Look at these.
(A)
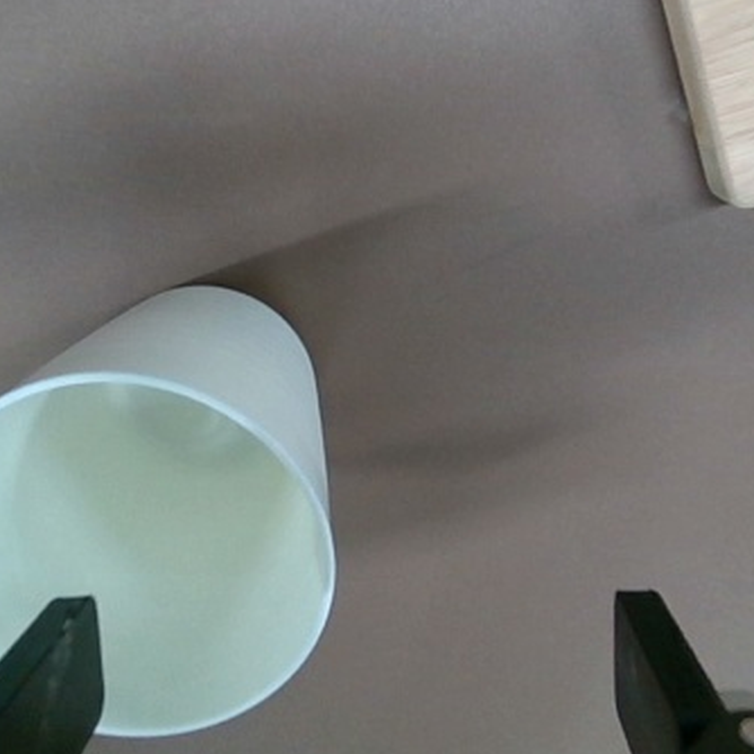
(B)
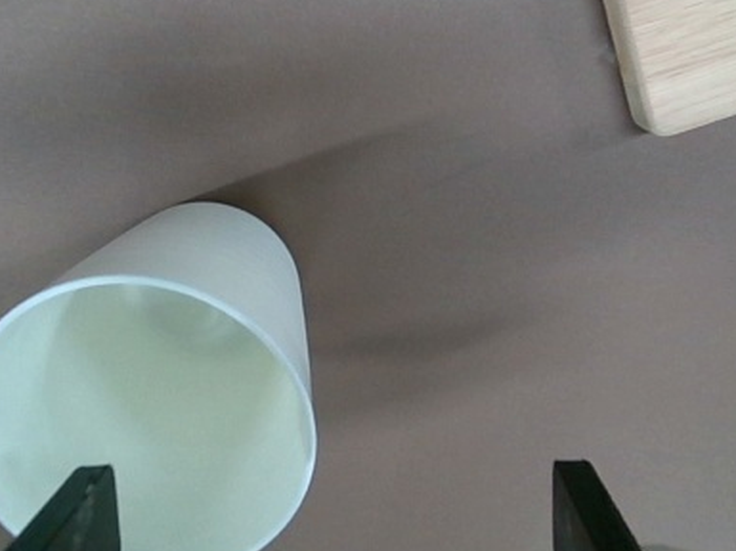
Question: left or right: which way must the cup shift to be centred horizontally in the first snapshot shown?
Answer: right

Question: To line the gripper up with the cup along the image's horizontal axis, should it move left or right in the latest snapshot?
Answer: left

